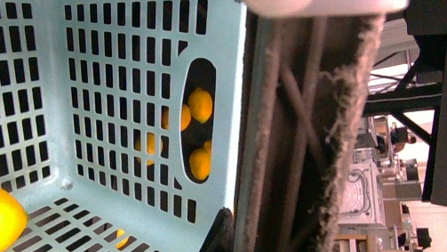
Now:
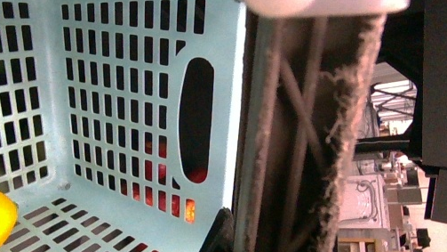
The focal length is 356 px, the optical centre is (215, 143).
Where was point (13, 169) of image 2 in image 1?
[16, 169]
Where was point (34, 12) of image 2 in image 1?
[37, 12]
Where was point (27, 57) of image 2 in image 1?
[31, 57]
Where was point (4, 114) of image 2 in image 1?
[7, 114]
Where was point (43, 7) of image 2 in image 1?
[46, 8]
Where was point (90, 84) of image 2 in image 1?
[92, 84]
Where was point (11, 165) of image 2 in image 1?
[14, 164]
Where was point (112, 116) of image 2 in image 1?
[114, 116]
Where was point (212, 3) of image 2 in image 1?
[214, 3]
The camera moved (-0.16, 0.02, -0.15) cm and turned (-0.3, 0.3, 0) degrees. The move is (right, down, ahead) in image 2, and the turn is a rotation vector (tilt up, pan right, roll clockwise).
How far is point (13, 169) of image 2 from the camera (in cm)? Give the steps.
Match in image 1: (16, 169)
Lens distortion: small
With the camera's turn undone = (16, 169) rotated by (0.3, -0.3, 0) degrees = (14, 167)
Shift in y = 167 - 169 = -2 px, too small to triangulate
Estimated depth: about 32.6 cm
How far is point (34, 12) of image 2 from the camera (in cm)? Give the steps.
Match in image 1: (37, 12)
Lens distortion: small
With the camera's turn undone = (37, 12) rotated by (0.3, -0.3, 0) degrees = (34, 10)
Shift in y = 10 - 12 = -2 px, too small to triangulate
Estimated depth: about 29.8 cm
